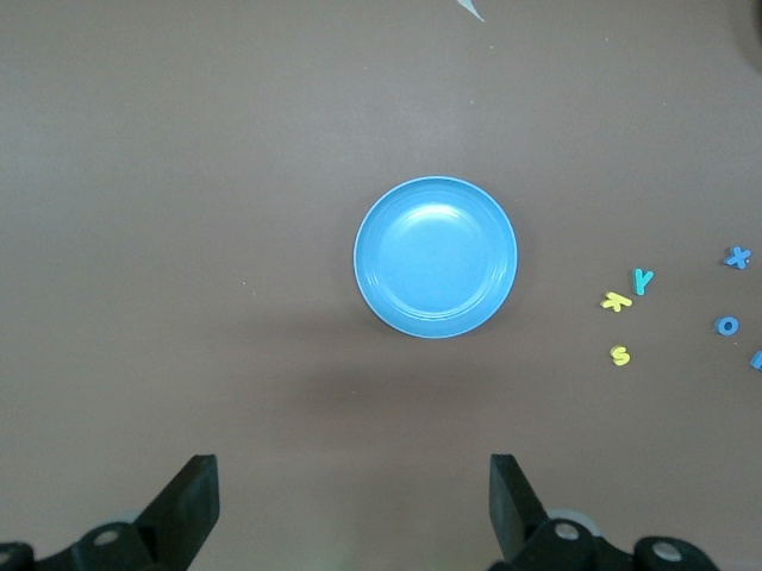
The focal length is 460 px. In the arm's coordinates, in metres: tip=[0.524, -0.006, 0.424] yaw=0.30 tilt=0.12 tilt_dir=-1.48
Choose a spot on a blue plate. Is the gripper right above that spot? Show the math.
Blue plate: at (437, 258)
Going straight down, the gripper lands at: (384, 272)
Offset right in the image ≈ 0.066 m
Offset up in the image ≈ 0.016 m
Image right, in the arm's axes = (cos(yaw), sin(yaw)) = (cos(0.30), sin(0.30)) = (0.955, 0.296)
Image up, in the arm's axes = (-sin(yaw), cos(yaw)) = (-0.296, 0.955)
Move = offset right × image right + offset up × image up = 0.066 × (0.955, 0.296) + 0.016 × (-0.296, 0.955) = (0.058, 0.035) m
Goal = tip + move = (0.524, -0.006) + (0.058, 0.035) = (0.582, 0.029) m
Distance to move = √(0.058² + 0.035²) = 0.068 m
Lined up (within 0.02 m)? 0.068 ≥ 0.02, so no
